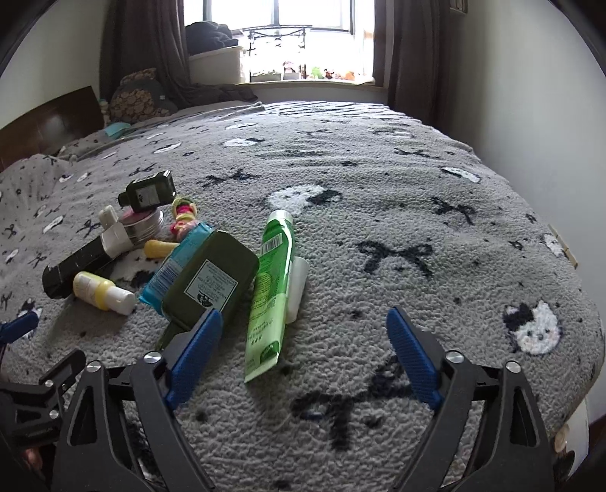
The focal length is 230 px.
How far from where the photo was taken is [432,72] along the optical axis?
102.5 centimetres

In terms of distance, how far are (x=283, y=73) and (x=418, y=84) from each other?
1012 mm

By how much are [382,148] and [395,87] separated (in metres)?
1.25

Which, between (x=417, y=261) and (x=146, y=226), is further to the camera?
(x=146, y=226)

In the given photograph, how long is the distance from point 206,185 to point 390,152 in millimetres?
367

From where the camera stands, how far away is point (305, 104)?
1.02 m

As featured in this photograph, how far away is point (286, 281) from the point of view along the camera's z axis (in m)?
0.16

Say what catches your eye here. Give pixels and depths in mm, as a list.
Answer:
- small tin (146, 224): 243 mm
- blue packet (176, 260): 170 mm
- dark green bottle (208, 280): 154 mm
- light green tube (269, 287): 169 mm

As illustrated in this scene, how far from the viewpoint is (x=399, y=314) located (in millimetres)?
96

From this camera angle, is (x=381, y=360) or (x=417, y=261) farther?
(x=417, y=261)

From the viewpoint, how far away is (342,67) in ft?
5.60

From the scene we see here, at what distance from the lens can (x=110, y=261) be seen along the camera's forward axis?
0.20m

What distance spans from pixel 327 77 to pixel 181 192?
85.80 inches

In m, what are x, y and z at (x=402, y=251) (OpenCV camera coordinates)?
(0.100, 0.003, 0.218)

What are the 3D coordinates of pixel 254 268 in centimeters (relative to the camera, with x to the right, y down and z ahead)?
(-3.7, 1.6, 18.0)

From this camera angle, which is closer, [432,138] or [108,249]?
[108,249]

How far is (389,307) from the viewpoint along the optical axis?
0.17 metres

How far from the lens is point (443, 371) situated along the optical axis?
0.203 ft
